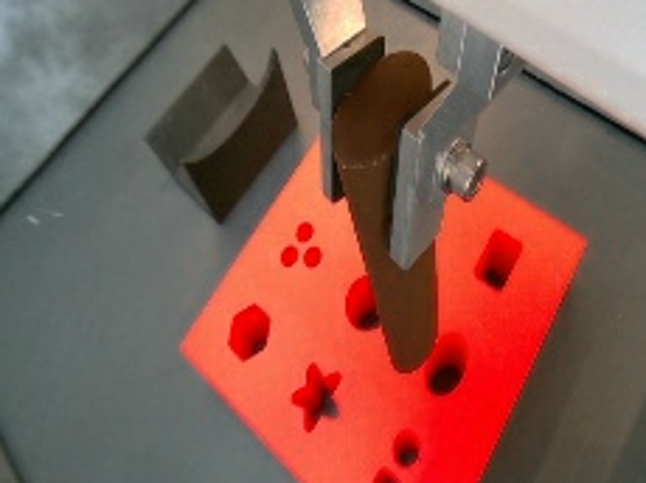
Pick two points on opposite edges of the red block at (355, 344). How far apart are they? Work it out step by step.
True size ≈ 23.2 cm
Opposite edges: (223, 282), (508, 417)
Size in pixels = √((508 - 223)² + (417 - 282)²) = 315 px
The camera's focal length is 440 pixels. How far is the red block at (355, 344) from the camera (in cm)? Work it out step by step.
Distance = focal length · true size / size in pixels = 440 · 23.2 / 315 = 32.4 cm
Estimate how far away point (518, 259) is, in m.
0.345
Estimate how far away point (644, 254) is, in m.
0.365
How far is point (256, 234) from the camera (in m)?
0.376
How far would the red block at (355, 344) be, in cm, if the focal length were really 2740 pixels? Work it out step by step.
Distance = focal length · true size / size in pixels = 2740 · 23.2 / 315 = 201.8 cm
